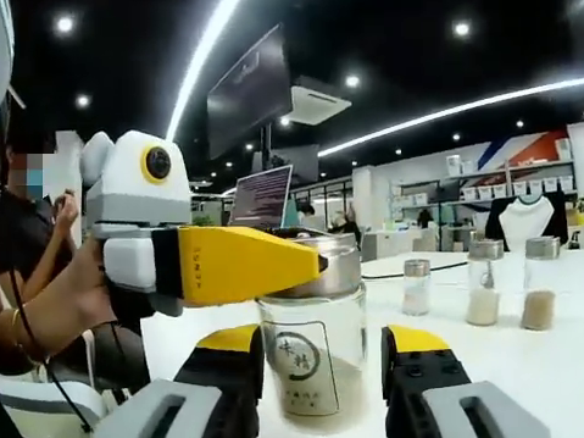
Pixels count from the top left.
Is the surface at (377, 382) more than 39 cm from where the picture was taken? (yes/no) No.
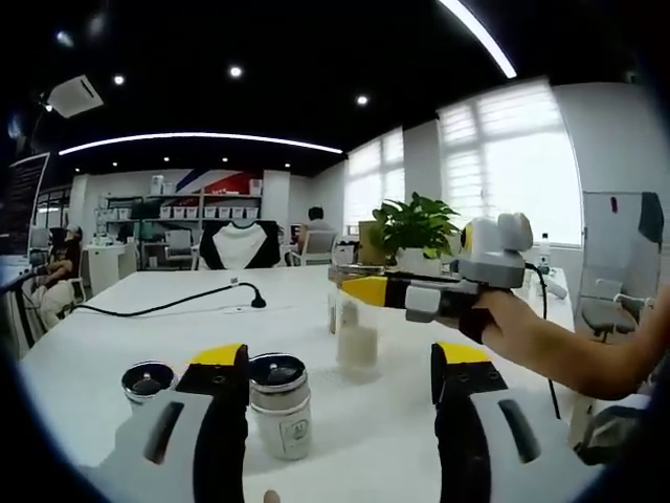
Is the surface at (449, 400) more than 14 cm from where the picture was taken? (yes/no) No.
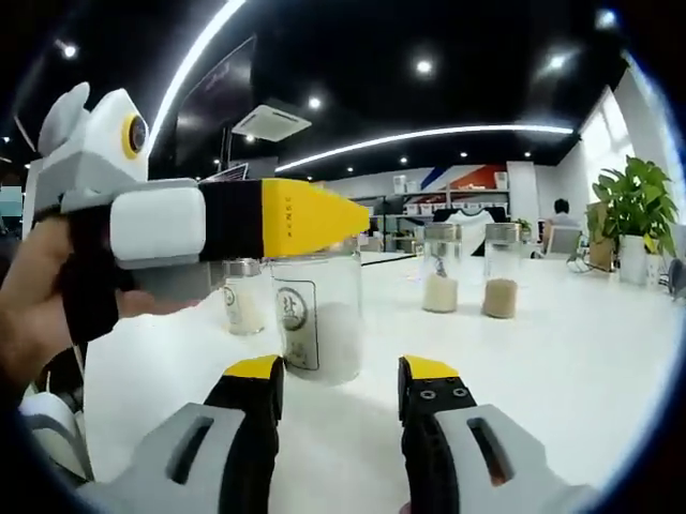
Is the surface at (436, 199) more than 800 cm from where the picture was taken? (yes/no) No.
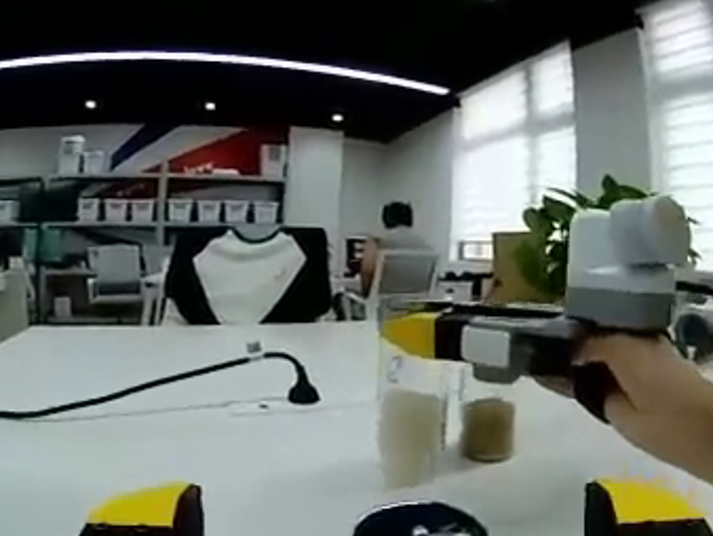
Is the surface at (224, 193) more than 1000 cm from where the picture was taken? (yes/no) No.
